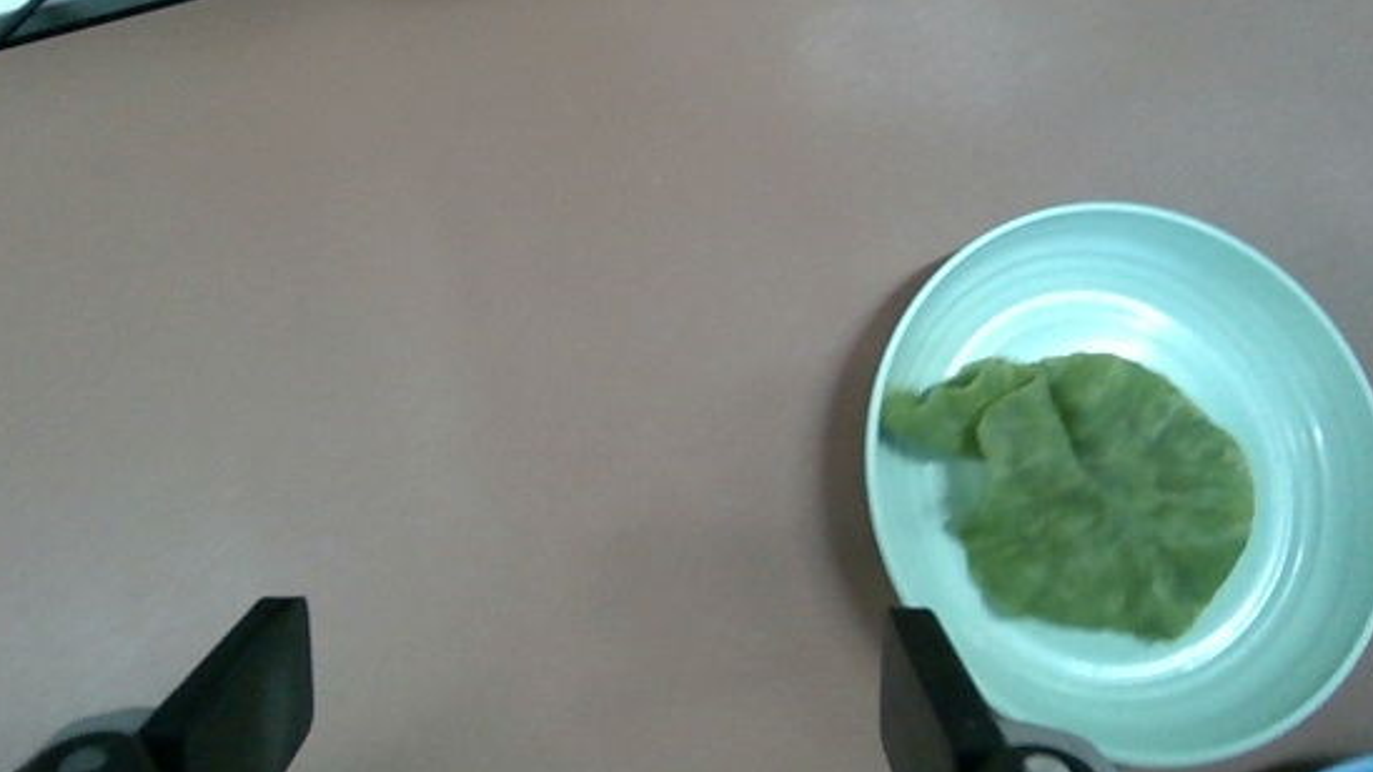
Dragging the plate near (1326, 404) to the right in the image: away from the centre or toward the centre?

away from the centre

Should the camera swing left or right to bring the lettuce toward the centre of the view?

right

